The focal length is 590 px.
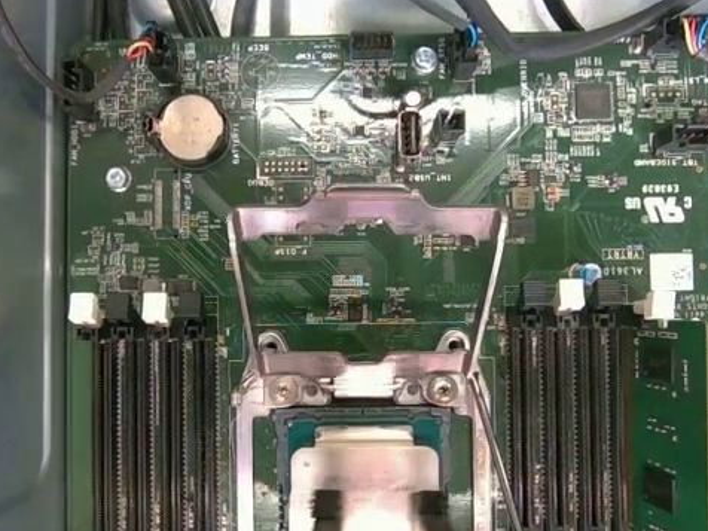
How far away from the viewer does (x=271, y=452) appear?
172mm

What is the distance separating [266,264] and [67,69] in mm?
82

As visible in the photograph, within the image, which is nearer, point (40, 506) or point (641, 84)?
point (40, 506)

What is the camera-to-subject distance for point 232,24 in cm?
19.8

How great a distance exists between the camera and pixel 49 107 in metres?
0.18

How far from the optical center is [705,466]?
0.467 ft

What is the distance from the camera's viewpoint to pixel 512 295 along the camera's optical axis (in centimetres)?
17.8

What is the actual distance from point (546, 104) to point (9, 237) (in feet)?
0.52

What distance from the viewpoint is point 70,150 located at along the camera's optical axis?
0.596 feet

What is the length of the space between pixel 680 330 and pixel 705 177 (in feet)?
0.19

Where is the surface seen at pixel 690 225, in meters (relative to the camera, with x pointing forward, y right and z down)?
(0.180, 0.102, -0.012)

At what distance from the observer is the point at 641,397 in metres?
0.17

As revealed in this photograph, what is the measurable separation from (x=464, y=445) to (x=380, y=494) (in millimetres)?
29

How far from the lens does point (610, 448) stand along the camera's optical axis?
17.2 centimetres

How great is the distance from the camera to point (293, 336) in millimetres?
177

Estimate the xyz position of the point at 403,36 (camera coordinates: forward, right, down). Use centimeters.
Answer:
(18.5, 1.5, -7.1)

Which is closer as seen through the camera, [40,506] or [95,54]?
[40,506]

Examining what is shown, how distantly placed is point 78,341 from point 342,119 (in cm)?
10.4

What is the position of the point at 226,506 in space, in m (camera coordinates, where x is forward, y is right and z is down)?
(0.172, -0.038, 0.072)

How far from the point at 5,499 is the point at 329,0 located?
0.584 ft
